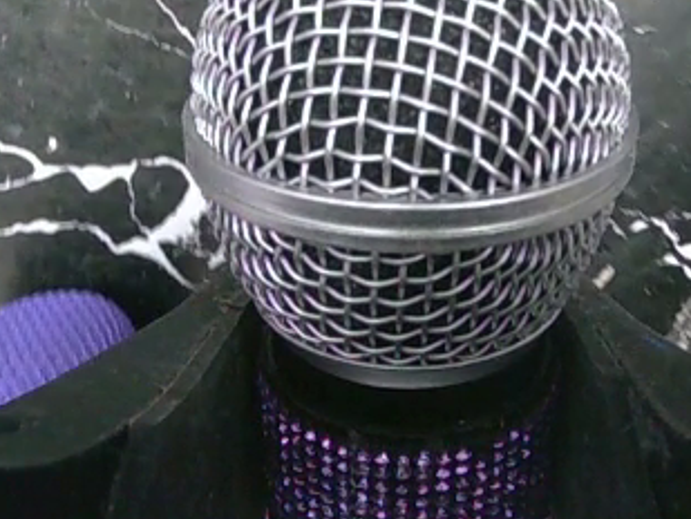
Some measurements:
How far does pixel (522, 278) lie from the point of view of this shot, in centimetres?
I'd estimate 9.1 centimetres.
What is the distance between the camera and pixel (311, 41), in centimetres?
Pixel (311, 41) sits about 8.2 centimetres away.
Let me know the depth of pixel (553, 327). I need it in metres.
Depth: 0.120 metres.
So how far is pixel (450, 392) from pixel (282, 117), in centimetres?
The distance is about 4.2 centimetres.
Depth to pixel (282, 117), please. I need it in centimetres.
It's about 8.3 centimetres away.
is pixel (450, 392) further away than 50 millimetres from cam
Yes
